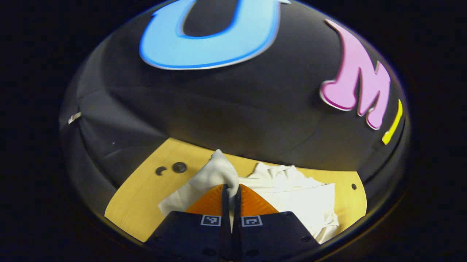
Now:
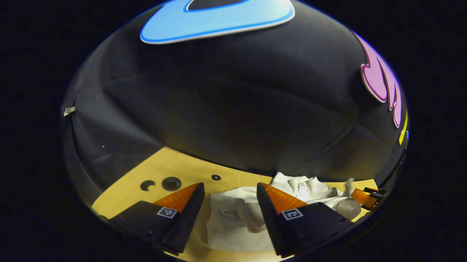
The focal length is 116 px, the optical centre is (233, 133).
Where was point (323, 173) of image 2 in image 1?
[296, 160]
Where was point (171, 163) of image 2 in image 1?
[177, 151]
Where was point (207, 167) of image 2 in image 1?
[205, 153]
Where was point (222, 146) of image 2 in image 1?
[217, 138]
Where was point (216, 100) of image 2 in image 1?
[212, 109]
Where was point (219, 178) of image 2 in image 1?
hidden
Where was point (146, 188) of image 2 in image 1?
[160, 173]
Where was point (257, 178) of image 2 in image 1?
[243, 161]
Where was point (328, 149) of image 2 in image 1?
[295, 143]
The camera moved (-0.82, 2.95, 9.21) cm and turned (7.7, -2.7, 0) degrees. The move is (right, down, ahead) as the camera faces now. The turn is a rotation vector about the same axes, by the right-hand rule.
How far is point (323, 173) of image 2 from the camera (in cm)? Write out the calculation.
Same point in image 1: (296, 160)
Lens distortion: too large to triangulate
Depth ≈ 22.3 cm
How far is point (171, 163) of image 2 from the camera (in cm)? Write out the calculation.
Same point in image 1: (177, 151)
Lens distortion: too large to triangulate
Depth ≈ 29.0 cm
